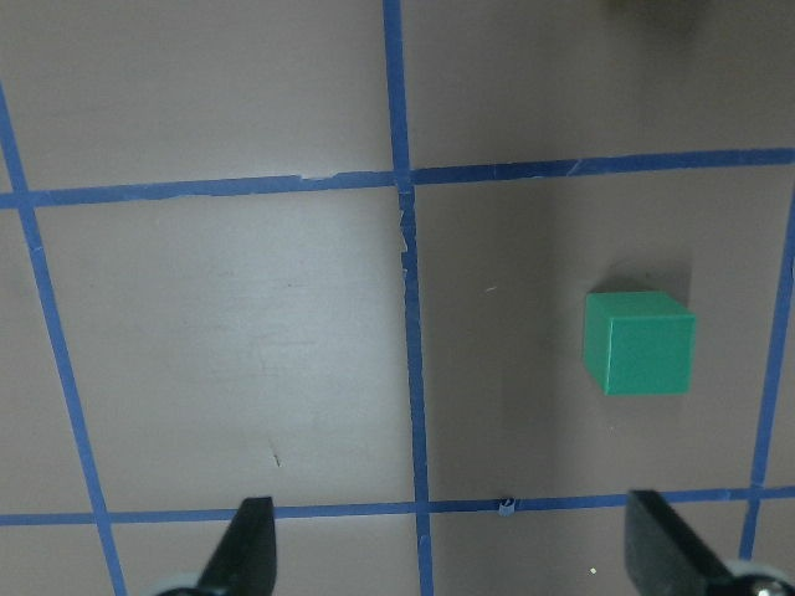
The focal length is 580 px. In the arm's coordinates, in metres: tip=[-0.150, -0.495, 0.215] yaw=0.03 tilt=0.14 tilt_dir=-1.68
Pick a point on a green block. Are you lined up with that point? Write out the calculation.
Green block: pixel (639, 332)
Spot straight below the gripper: (428, 301)
Error right in the image ≈ 0.119 m
Error up in the image ≈ -0.008 m
Image right, in the arm's axes = (cos(yaw), sin(yaw)) = (cos(0.03), sin(0.03)) = (1.000, 0.030)
Image up, in the arm's axes = (-sin(yaw), cos(yaw)) = (-0.030, 1.000)
Move = error right × image right + error up × image up = 0.119 × (1.000, 0.030) + (-0.008) × (-0.030, 1.000) = (0.119, -0.004) m
New position = tip + move = (-0.150, -0.495) + (0.119, -0.004) = (-0.031, -0.499) m
Distance to move = √(0.119² + (-0.004)²) = 0.119 m
Lined up (within 0.02 m)? 0.119 ≥ 0.02, so no
